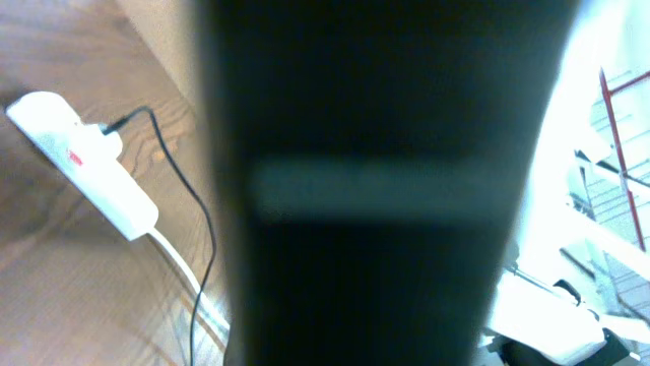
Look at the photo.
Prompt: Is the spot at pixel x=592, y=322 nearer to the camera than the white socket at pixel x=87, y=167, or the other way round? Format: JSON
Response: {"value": "spot at pixel x=592, y=322"}

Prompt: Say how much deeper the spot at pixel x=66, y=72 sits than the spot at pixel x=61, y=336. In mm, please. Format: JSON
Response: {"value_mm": 165}

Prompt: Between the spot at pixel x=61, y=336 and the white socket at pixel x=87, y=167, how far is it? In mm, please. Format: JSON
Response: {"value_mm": 186}

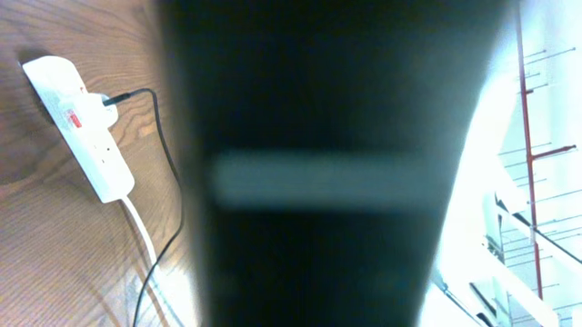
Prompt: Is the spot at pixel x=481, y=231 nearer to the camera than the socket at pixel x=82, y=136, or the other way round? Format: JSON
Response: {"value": "socket at pixel x=82, y=136"}

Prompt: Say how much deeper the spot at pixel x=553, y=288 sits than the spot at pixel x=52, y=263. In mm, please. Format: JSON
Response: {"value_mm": 2519}

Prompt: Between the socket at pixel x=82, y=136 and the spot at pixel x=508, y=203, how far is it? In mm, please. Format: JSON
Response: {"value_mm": 3360}

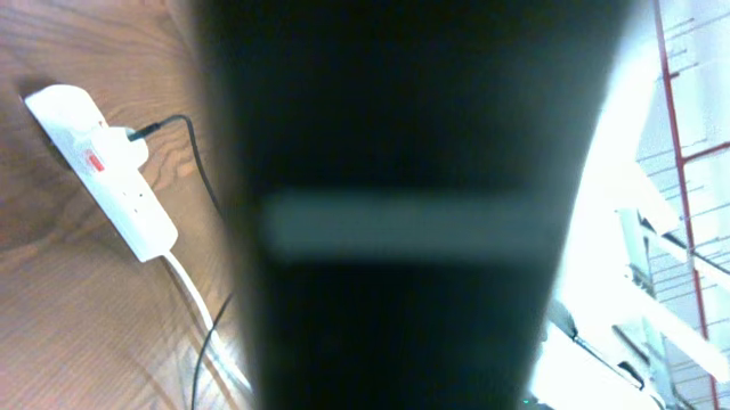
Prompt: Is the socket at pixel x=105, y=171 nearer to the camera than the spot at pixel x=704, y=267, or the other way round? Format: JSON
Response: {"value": "socket at pixel x=105, y=171"}

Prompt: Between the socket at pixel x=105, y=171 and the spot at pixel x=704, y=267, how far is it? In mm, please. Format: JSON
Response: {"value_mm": 3529}

